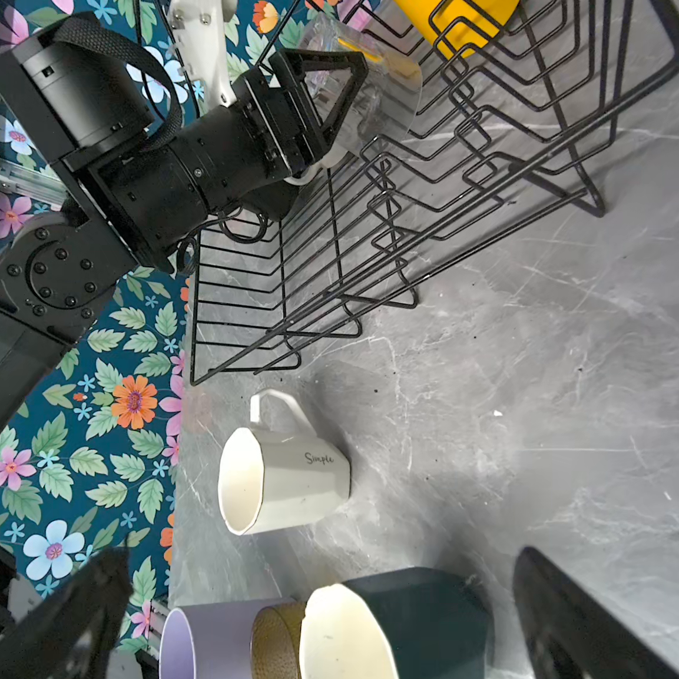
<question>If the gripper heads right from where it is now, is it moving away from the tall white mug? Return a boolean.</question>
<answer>True</answer>
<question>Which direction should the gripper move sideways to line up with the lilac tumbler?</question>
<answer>Left</answer>
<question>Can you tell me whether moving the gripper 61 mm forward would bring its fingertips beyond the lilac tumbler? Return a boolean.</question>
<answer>False</answer>
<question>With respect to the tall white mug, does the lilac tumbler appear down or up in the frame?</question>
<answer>Down</answer>
